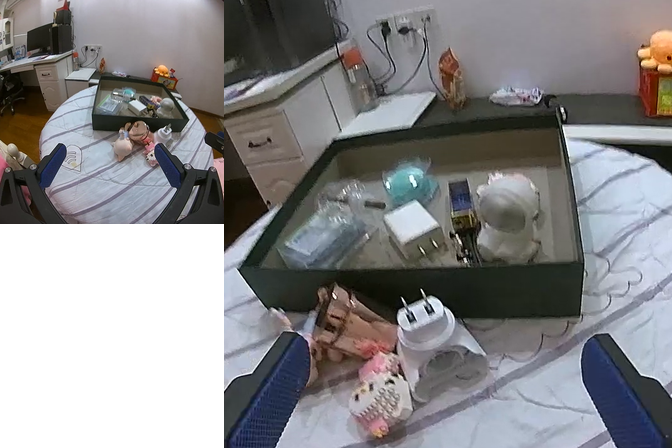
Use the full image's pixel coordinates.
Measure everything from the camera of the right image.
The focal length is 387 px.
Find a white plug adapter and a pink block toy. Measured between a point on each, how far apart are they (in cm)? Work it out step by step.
White plug adapter: at (430, 330), depth ≈ 22.7 cm
Pink block toy: at (380, 396), depth ≈ 21.7 cm
Gap across the image ≈ 5.0 cm
Depth gap = 22.7 - 21.7 = 1.0 cm
Straight-line distance = √(gap across the image² + depth gap²) = √(5.0² + 1.0²) = 5.1 cm
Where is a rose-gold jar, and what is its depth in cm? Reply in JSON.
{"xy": [333, 319], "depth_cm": 24.5}
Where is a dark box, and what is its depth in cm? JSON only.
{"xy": [413, 290], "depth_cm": 26.7}
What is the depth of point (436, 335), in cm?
22.8
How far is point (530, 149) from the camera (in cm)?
42.4
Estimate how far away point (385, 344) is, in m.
0.250
